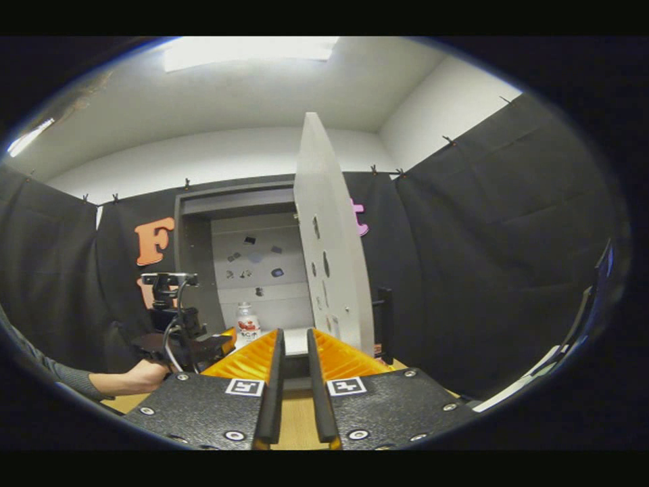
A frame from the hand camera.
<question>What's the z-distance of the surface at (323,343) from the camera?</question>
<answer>12.0 cm</answer>
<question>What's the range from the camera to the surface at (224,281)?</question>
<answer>81.5 cm</answer>
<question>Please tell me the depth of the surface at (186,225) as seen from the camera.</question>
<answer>53.3 cm</answer>
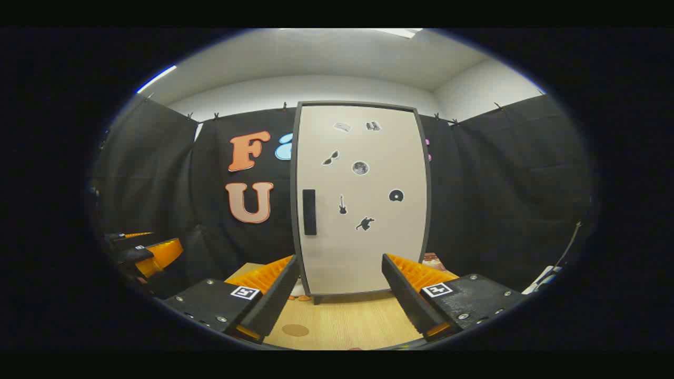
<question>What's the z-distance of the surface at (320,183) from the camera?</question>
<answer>40.8 cm</answer>
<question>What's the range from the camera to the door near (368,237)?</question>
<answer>42.5 cm</answer>
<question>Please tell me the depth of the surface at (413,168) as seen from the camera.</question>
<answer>40.3 cm</answer>
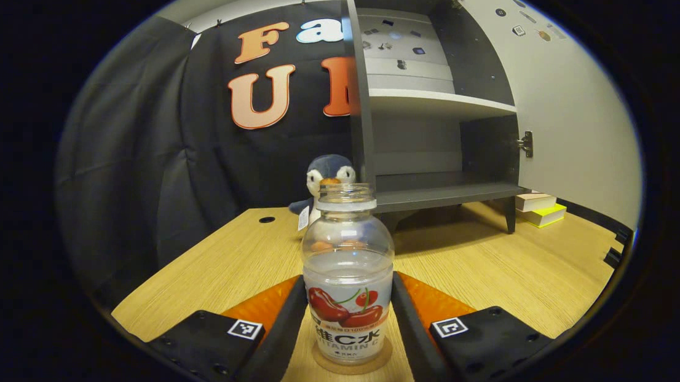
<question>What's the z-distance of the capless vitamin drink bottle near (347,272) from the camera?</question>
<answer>10.7 cm</answer>
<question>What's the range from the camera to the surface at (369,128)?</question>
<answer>29.5 cm</answer>
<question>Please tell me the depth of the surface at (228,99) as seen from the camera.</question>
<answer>70.7 cm</answer>
